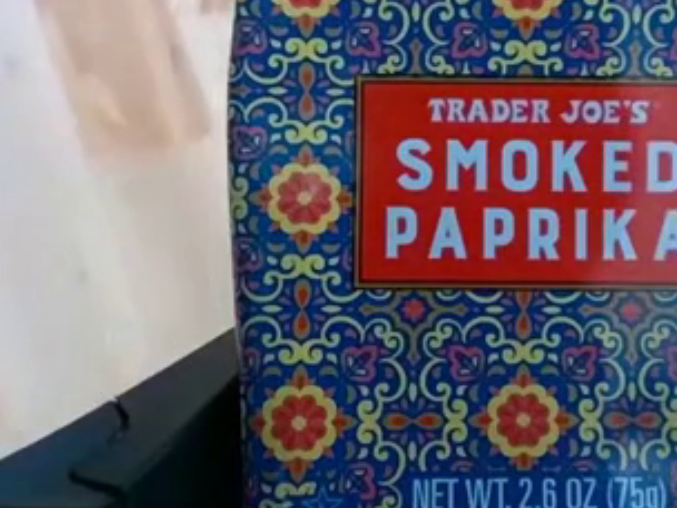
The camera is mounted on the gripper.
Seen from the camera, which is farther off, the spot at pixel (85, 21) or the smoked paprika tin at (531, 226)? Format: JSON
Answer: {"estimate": "spot at pixel (85, 21)"}
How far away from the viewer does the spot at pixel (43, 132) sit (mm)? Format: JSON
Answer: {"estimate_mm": 250}
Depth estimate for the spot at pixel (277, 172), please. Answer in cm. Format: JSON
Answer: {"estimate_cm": 7.6}
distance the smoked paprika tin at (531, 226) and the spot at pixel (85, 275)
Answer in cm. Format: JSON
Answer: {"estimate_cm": 19.4}
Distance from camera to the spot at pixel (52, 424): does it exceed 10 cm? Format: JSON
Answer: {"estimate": true}
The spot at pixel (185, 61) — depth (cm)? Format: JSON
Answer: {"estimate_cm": 27.3}
